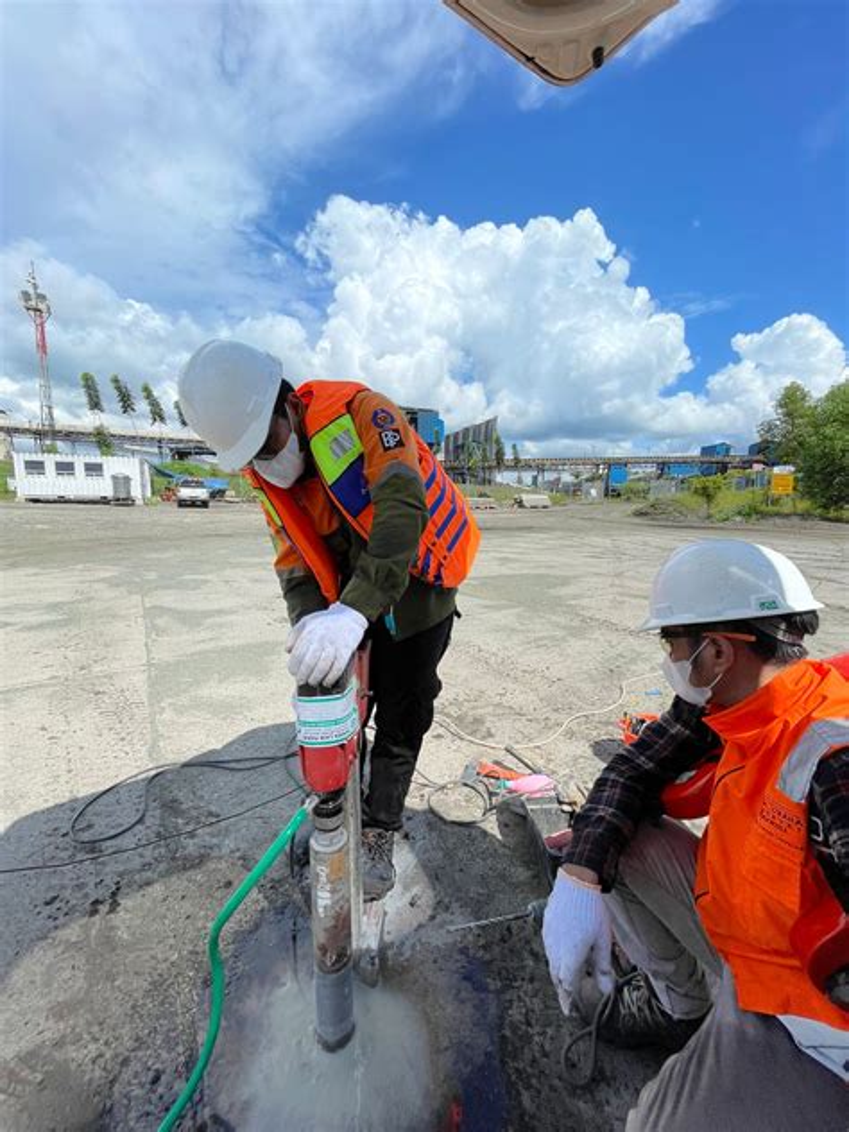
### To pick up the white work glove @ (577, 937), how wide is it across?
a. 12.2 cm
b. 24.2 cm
a

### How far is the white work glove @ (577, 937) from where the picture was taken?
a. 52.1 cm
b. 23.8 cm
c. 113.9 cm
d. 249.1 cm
c

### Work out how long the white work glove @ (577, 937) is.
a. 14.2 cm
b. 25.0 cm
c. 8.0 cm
b

